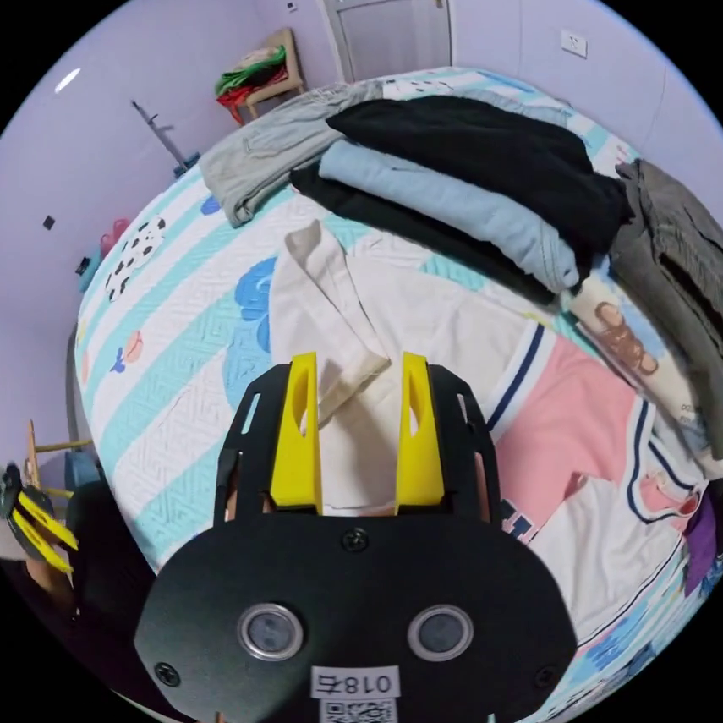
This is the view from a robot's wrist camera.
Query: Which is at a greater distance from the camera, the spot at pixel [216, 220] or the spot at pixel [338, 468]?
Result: the spot at pixel [216, 220]
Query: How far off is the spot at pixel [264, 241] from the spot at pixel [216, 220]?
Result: ~11.0 cm
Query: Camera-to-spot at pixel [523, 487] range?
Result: ~12.7 cm
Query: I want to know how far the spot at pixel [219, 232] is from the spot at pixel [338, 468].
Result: ~29.9 cm
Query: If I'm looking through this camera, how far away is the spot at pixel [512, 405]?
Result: ~14.0 cm
